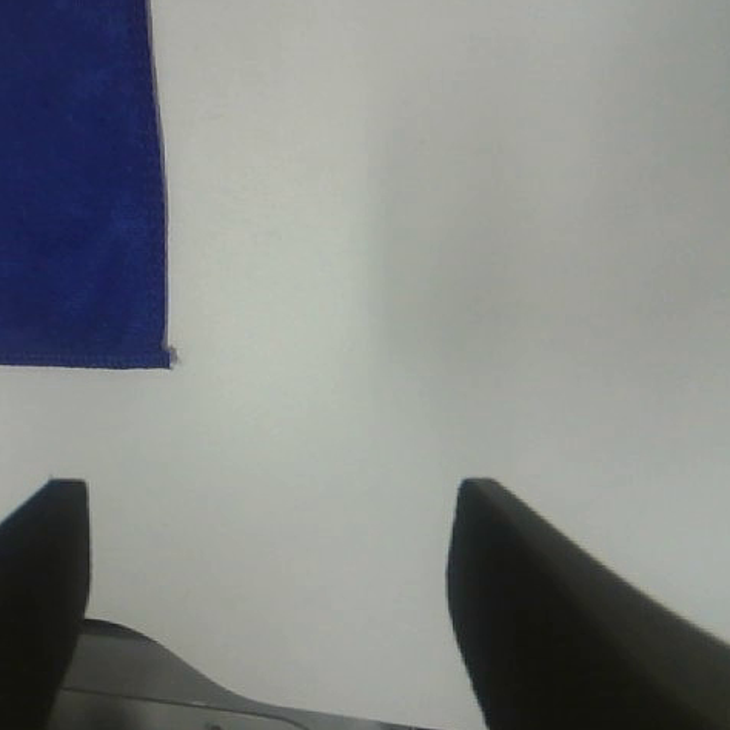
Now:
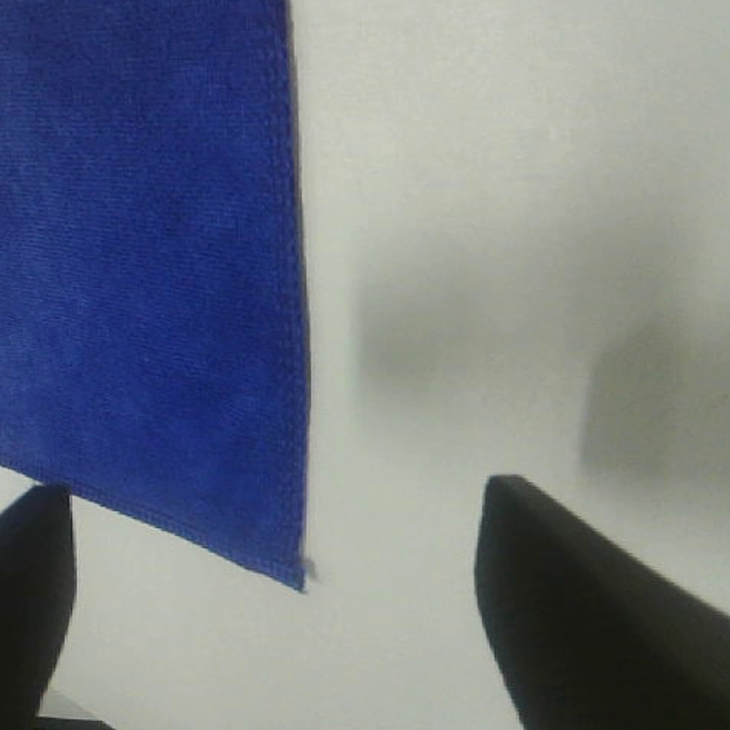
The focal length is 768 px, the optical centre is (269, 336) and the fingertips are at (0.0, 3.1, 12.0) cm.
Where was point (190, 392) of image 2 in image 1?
[66, 233]
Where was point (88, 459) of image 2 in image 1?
out of view
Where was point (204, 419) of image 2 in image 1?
[79, 253]
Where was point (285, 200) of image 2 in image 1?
[144, 64]
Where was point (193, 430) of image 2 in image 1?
[68, 266]
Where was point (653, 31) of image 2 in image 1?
out of view
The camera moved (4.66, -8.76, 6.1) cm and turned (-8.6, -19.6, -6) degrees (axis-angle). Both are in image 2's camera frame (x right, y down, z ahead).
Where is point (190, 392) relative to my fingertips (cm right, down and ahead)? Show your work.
Same point in image 1: (66, 233)
Lens distortion: small
Corrected for the turn = (66, 233) rotated by (8.6, 19.6, 6) degrees = (349, 109)
Parallax in y = 109 − 392 = -283 px
Pixels from centre = 109 − 336 = -227 px
Depth = (focal length × move down − pixels from centre × move ahead) / parallax = (768 × (-8.76) − (-227) × 6.1) / (-283) = (-6727.68 − (-1384.7)) / (-283) = -5342.98 / (-283) = 18.9 cm
Right of the camera = (x − centre x) × depth / focal length = (190 − 269) × 18.9 / 768 = -1.9 cm
Down from the camera = (y − centre y) × depth / focal length = (392 − 336) × 18.9 / 768 = 1.4 cm
From the fingertips = (right, down, depth) − fingertips = (-1.9, 1.4, 18.9) − (0.0, 3.1, 12.0) = (-1.9, -1.7, 6.9) cm
Between the fingers? no
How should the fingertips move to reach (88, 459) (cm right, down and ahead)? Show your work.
Same point in image 1: out of view, so can't triangulate
Estimated depth ≈ 22.5 cm
Right of the camera = (x − centre x) × depth / focal length = (88 − 269) × 22.5 / 768 = -5.3 cm
Down from the camera = (y − centre y) × depth / focal length = (459 − 336) × 22.5 / 768 = 3.6 cm
From the fingertips = (right, down, depth) − fingertips = (-5.3, 3.6, 22.5) − (0.0, 3.1, 12.0) = (-5.3, 0.5, 10.5) cm
Between the fingers? no
